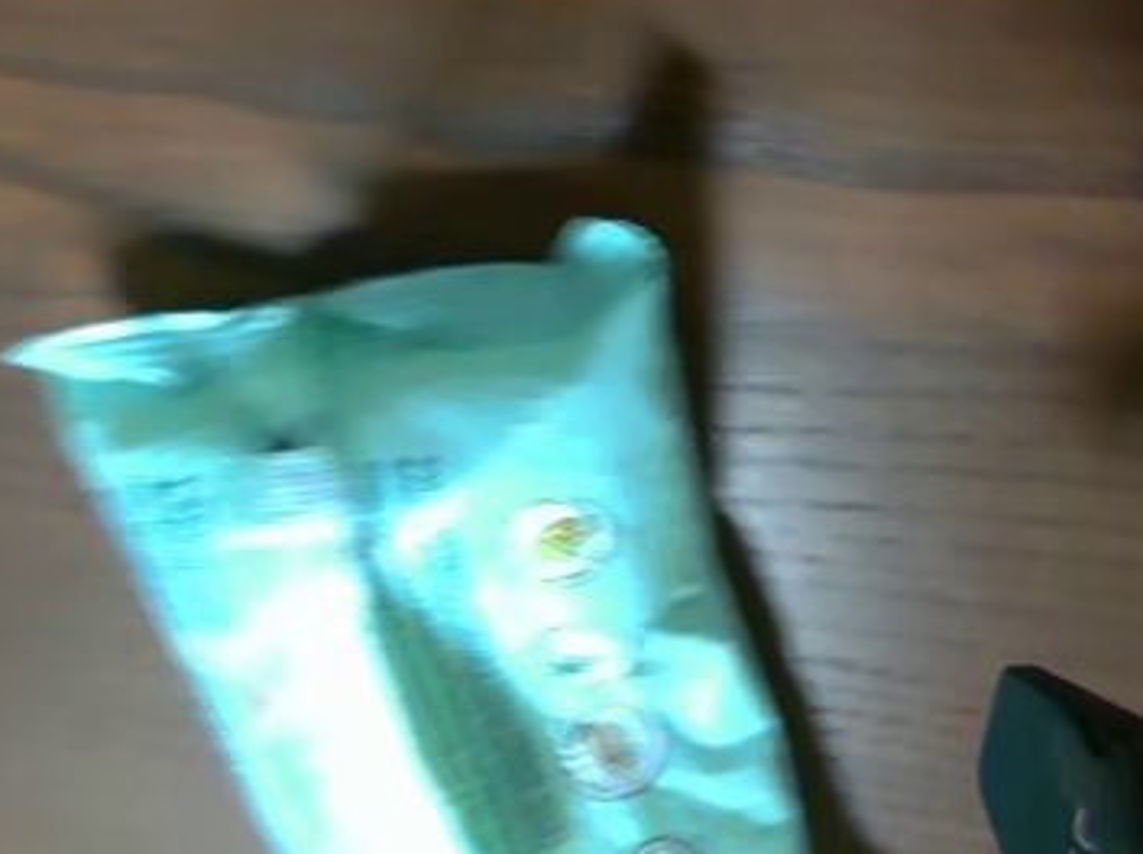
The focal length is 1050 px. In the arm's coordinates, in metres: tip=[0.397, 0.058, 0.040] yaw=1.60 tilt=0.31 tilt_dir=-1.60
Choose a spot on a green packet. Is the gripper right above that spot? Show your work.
Green packet: pixel (383, 457)
Going straight down, the gripper lands at: (497, 627)
Error right in the picture ≈ -0.012 m
Error up in the picture ≈ 0.020 m
Picture right, in the arm's axes = (cos(yaw), sin(yaw)) = (cos(1.60), sin(1.60)) = (-0.029, 1.000)
Picture up, in the arm's axes = (-sin(yaw), cos(yaw)) = (-1.000, -0.029)
Move = error right × picture right + error up × picture up = -0.012 × (-0.029, 1.000) + 0.020 × (-1.000, -0.029) = (-0.020, -0.013) m
Goal = tip + move = (0.397, 0.058) + (-0.020, -0.013) = (0.377, 0.045) m
Distance to move = √((-0.020)² + (-0.013)²) = 0.024 m
Lined up (within 0.02 m)? 0.024 ≥ 0.02, so no
